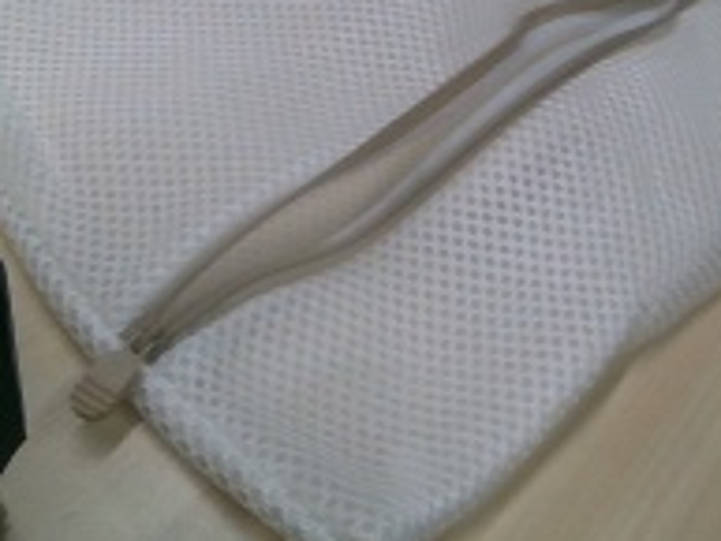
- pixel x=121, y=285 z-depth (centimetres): 20
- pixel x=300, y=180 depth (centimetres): 22
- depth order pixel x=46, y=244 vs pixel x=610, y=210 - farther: pixel x=610, y=210
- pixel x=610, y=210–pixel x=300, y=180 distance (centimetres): 9
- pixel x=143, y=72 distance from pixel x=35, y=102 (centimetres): 3
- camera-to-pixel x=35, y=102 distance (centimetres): 23
